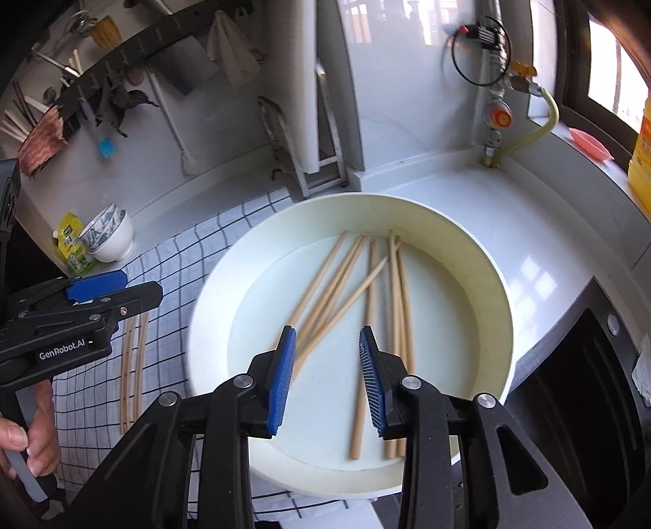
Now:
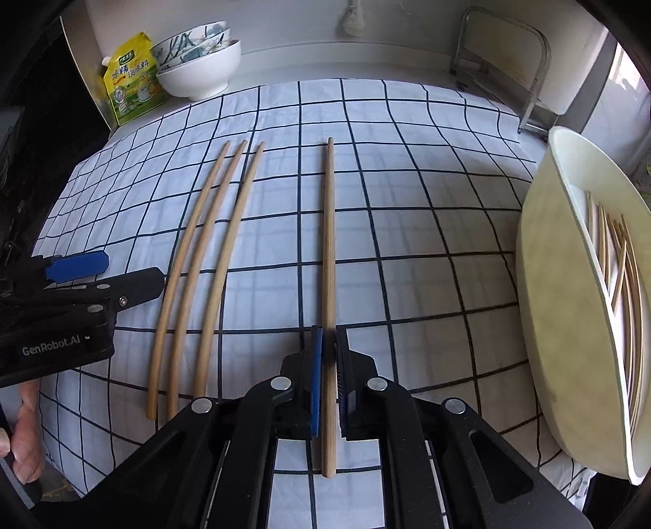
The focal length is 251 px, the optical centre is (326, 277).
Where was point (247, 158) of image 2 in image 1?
hidden
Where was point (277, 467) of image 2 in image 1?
hidden
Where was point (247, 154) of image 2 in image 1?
hidden
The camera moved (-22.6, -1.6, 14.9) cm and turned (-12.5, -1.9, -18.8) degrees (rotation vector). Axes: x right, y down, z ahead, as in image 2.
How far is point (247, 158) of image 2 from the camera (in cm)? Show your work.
Same point in image 1: hidden, so can't triangulate
Depth ≈ 19.3 cm
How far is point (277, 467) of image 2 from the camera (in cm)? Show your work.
Same point in image 1: hidden, so can't triangulate
Depth ≈ 9.9 cm
